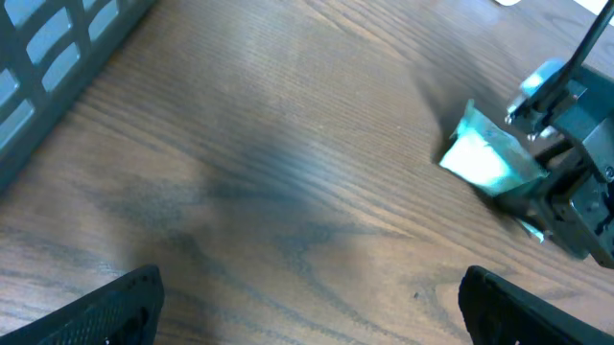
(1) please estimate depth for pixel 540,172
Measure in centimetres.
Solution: approx. 25.7 cm
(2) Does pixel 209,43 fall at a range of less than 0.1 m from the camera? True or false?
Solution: false
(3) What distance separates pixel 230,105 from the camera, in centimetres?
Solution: approx. 21.9 cm
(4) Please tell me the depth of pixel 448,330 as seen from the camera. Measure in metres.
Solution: approx. 0.229 m
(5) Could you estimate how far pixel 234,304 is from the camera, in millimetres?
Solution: approx. 179 mm
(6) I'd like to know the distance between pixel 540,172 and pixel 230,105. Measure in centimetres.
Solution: approx. 25.5 cm
